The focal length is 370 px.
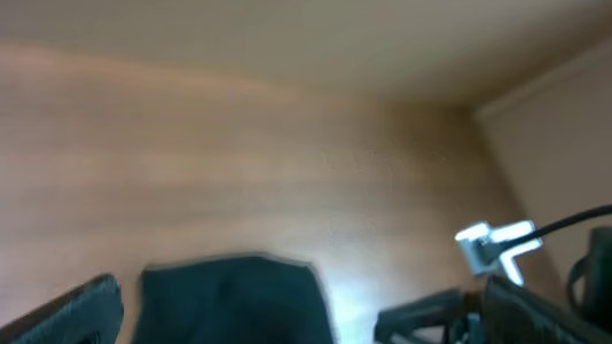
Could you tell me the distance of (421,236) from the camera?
63.1cm

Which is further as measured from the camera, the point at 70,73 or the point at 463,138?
the point at 463,138

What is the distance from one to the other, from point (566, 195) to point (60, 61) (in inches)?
37.26

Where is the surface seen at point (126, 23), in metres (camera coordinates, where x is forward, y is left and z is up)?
(0.434, 0.214, 0.177)

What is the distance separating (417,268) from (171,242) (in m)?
0.38

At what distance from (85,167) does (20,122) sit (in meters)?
0.08

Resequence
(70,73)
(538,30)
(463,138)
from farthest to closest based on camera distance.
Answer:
(463,138) > (538,30) > (70,73)

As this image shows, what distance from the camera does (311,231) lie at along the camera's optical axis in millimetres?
519

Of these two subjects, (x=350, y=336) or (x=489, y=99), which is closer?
(x=350, y=336)

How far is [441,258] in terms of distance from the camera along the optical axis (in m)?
0.63

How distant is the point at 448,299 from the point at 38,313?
1.060ft

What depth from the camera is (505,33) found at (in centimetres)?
64.5

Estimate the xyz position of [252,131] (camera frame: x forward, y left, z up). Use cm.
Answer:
(54.4, 7.8, 6.0)

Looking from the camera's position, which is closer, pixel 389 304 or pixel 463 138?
pixel 389 304

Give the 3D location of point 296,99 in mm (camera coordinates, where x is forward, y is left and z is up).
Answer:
(621, 16, 122)

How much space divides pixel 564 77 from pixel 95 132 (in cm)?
89.5

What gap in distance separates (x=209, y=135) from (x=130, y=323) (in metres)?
0.24

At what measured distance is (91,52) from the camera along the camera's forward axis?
462 millimetres

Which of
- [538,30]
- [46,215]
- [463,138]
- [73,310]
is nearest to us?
[73,310]

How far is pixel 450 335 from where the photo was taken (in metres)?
0.29

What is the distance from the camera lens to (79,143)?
409 millimetres

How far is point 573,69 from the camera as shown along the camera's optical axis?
2.551 ft

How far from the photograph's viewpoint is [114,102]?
1.480ft
